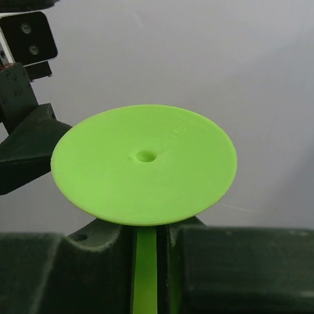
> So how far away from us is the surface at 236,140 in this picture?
55.4 centimeters
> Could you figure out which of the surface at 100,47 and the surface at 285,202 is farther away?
The surface at 285,202
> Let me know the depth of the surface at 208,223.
60.7 centimeters
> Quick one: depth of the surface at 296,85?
53.4 centimeters
